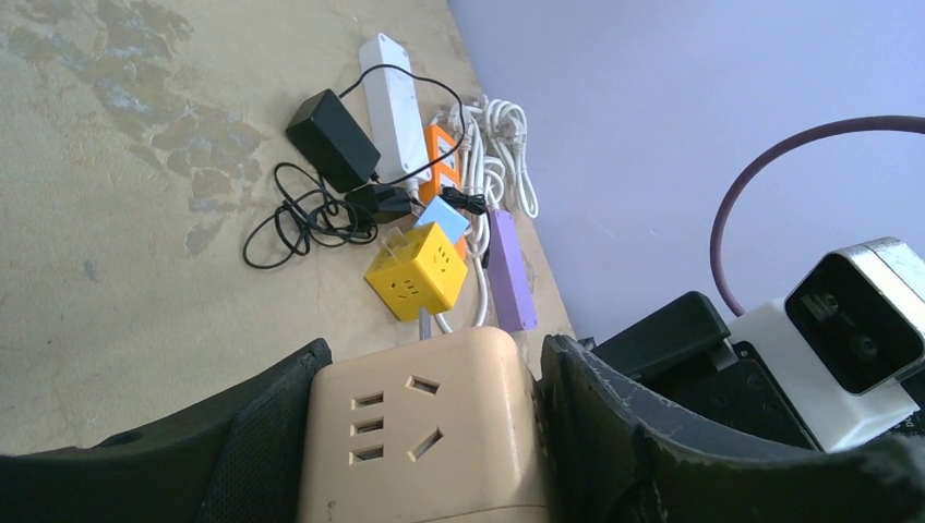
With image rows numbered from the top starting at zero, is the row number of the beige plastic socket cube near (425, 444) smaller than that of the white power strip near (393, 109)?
no
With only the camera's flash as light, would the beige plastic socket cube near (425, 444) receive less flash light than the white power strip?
no
